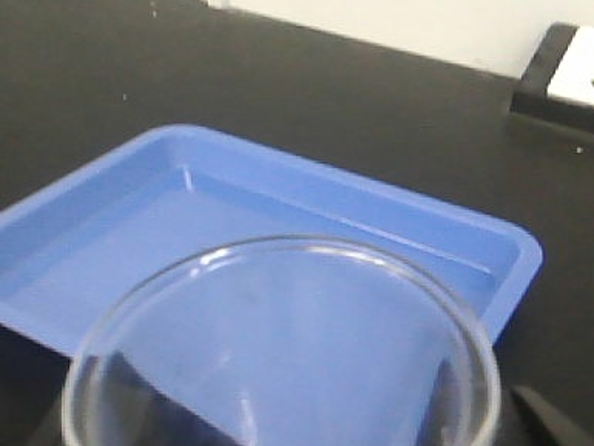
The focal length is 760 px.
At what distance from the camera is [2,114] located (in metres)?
0.719

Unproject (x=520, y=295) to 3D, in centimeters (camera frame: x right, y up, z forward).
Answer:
(13.6, -4.4, 46.8)

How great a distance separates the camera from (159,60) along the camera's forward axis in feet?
2.761

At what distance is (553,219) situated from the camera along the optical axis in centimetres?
59.8

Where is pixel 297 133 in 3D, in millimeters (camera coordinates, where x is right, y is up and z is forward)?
(0, 82, 703)

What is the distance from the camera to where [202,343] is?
12.9cm

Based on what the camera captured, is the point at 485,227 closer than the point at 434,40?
Yes

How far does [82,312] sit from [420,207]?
0.796 ft

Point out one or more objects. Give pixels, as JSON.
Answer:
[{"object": "small clear glass beaker", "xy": [283, 429]}]

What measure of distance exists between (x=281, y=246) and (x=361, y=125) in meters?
0.605

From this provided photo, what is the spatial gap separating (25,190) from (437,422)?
0.551m

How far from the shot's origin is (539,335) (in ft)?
1.585

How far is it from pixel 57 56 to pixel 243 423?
791 mm

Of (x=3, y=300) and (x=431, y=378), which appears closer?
(x=431, y=378)

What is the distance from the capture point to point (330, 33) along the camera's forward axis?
93.5 cm

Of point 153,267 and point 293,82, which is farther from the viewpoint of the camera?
point 293,82

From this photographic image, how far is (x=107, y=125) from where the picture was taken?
2.310ft

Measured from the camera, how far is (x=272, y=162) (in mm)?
595
